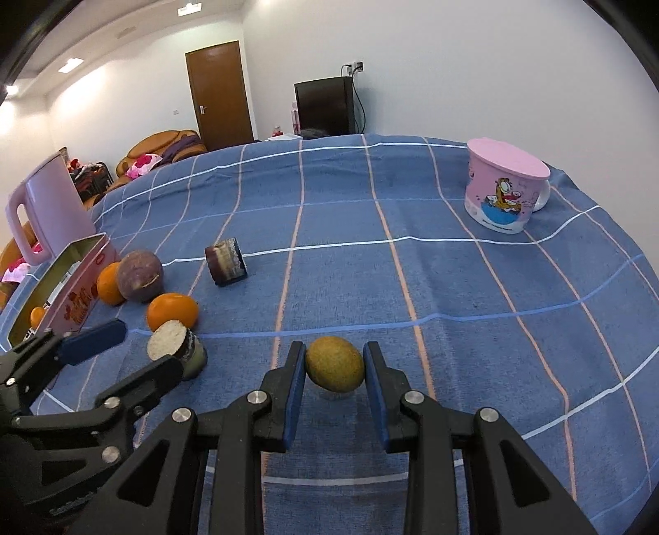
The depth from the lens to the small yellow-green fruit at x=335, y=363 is 10.4 centimeters.
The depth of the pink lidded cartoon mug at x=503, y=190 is 19.7 centimeters.
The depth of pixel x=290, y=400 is 7.8 centimeters.
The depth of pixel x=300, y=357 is 10.5 centimeters.
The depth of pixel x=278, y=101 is 235.1 centimeters.
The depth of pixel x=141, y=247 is 26.3 centimeters.
